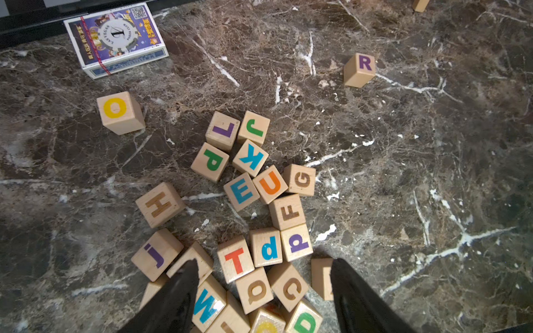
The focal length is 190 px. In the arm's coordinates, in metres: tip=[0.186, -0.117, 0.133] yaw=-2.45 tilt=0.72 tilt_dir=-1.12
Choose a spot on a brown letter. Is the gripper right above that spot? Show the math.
Brown letter: pixel (293, 281)
Going straight down, the gripper lands at: (242, 237)
Offset right in the image ≈ 0.051 m
Offset up in the image ≈ -0.039 m
Image right, in the arm's axes = (cos(yaw), sin(yaw)) = (cos(-2.45), sin(-2.45)) = (-0.770, -0.638)
Image up, in the arm's axes = (-sin(yaw), cos(yaw)) = (0.638, -0.770)
Move = offset right × image right + offset up × image up = 0.051 × (-0.770, -0.638) + (-0.039) × (0.638, -0.770) = (-0.064, -0.003) m
Target = tip + move = (0.186, -0.117) + (-0.064, -0.003) = (0.122, -0.120) m
Length of the move = √((-0.064)² + (-0.003)²) = 0.064 m
Lined up (within 0.02 m)? 0.064 ≥ 0.02, so no
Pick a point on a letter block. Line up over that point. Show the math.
Letter block: pixel (160, 250)
Going straight down, the gripper lands at: (242, 237)
Offset right in the image ≈ -0.075 m
Offset up in the image ≈ -0.008 m
Image right, in the arm's axes = (cos(yaw), sin(yaw)) = (cos(-2.45), sin(-2.45)) = (-0.770, -0.638)
Image up, in the arm's axes = (-sin(yaw), cos(yaw)) = (0.638, -0.770)
Move = offset right × image right + offset up × image up = -0.075 × (-0.770, -0.638) + (-0.008) × (0.638, -0.770) = (0.053, 0.054) m
Target = tip + move = (0.186, -0.117) + (0.053, 0.054) = (0.239, -0.063) m
Length of the move = √(0.053² + 0.054²) = 0.076 m
Already lined up (within 0.02 m)? 0.076 ≥ 0.02, so no
